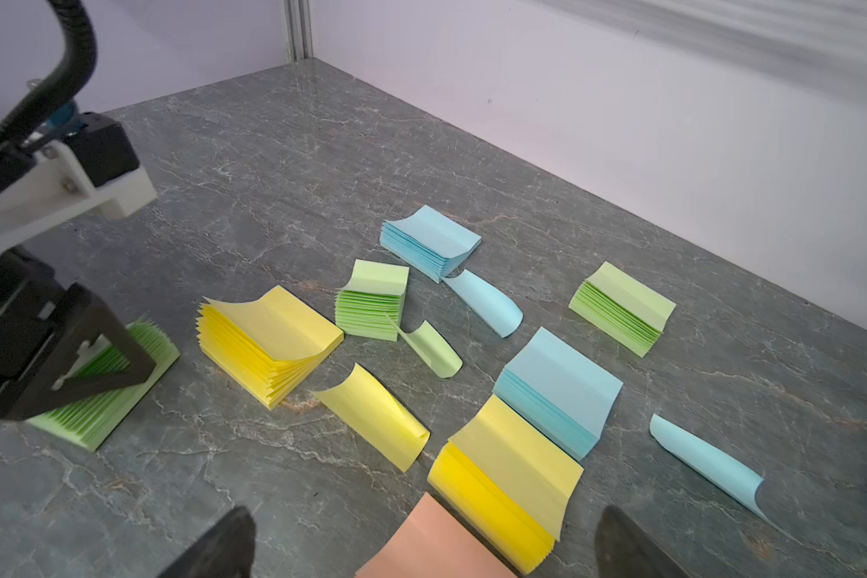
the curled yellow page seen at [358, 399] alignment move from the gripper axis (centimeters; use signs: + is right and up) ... [-4.9, -9.6]
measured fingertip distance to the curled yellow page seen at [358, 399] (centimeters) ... 20.0
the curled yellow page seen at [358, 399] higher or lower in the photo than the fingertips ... higher
